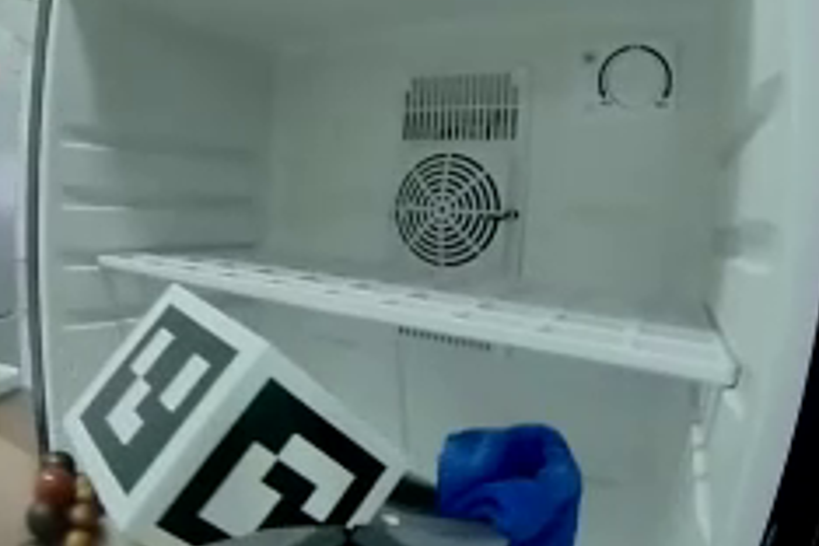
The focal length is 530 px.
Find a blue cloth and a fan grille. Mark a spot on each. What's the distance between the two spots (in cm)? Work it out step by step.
Blue cloth: at (495, 470), depth ≈ 24.2 cm
Fan grille: at (449, 208), depth ≈ 36.7 cm
Offset across the image ≈ 14.1 cm
Depth offset = 36.7 − 24.2 = 12.5 cm
Distance = √(offset across the image² + depth offset²) = √(14.1² + 12.5²) = 18.8 cm
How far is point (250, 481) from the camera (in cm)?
13.9
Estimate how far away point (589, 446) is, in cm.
33.3
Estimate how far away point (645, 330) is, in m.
0.20
